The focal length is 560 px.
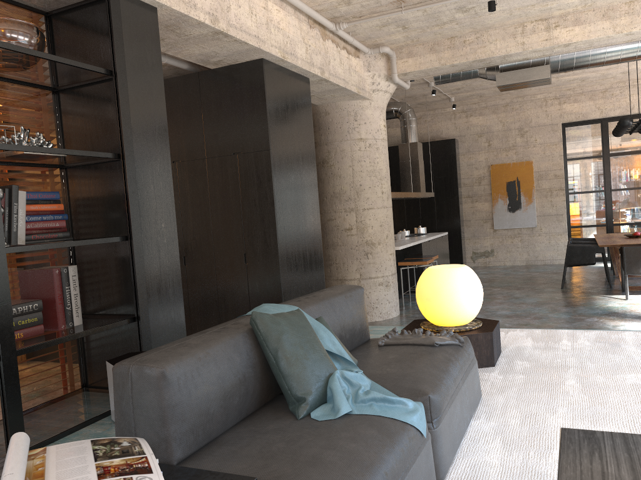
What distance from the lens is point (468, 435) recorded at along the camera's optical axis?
2.59 metres

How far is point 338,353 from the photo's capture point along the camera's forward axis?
7.67 ft

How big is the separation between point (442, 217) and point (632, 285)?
15.7ft

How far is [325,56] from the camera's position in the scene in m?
6.12

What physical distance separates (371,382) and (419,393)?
193 mm

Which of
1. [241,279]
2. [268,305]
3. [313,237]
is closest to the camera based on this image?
[268,305]

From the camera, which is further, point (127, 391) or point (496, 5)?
point (496, 5)

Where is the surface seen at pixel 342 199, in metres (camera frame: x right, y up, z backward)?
(0.30, 0.56, -7.59)

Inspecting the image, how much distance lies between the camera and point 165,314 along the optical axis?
3682mm

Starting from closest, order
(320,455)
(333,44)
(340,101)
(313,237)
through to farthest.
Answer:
(320,455) → (313,237) → (333,44) → (340,101)

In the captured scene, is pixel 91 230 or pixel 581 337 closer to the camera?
pixel 91 230

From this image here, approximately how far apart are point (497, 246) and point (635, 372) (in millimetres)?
9923

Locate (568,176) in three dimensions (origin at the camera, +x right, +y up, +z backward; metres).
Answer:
(5.55, 1.42, -12.41)

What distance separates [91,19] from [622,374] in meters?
3.93

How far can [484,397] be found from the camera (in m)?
3.08

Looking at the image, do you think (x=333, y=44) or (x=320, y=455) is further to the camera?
(x=333, y=44)

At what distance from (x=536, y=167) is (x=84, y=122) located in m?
10.9

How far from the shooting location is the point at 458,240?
42.3 feet

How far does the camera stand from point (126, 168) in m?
3.42

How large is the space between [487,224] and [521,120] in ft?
8.11

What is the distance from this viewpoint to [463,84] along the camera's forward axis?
10.7m

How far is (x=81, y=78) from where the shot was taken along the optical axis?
139 inches

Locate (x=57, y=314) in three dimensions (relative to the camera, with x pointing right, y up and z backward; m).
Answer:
(-1.52, -0.43, -3.21)
